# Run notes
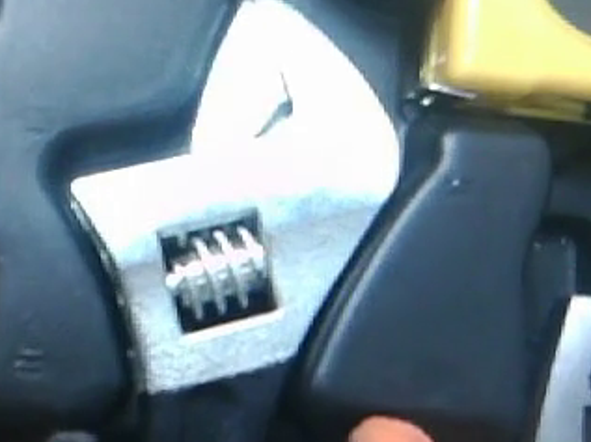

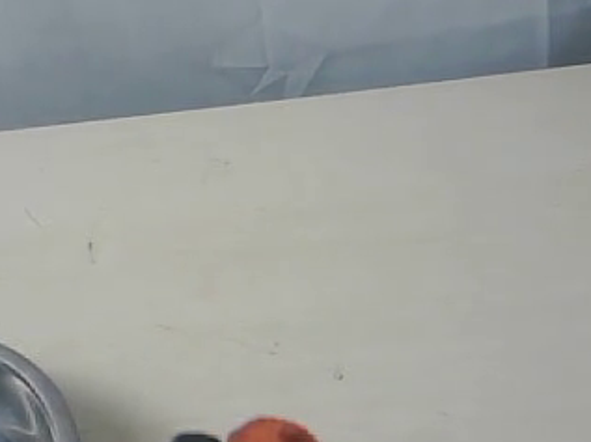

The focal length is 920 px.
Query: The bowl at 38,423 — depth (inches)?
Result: 14.1
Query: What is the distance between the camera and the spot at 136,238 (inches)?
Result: 21.1
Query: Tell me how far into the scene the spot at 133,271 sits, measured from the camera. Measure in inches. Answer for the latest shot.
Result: 19.8
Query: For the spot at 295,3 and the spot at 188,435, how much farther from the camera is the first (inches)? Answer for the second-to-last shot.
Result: 1.1
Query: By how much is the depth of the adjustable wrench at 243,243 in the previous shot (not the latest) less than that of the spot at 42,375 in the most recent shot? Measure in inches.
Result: 9.1
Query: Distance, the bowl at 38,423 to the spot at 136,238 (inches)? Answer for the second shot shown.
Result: 7.5
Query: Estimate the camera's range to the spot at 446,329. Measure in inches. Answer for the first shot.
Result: 5.6
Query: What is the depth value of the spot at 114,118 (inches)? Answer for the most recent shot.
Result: 29.2
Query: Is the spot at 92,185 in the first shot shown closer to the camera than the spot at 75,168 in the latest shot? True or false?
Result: true
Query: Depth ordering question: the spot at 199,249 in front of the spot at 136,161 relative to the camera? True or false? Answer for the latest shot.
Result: true
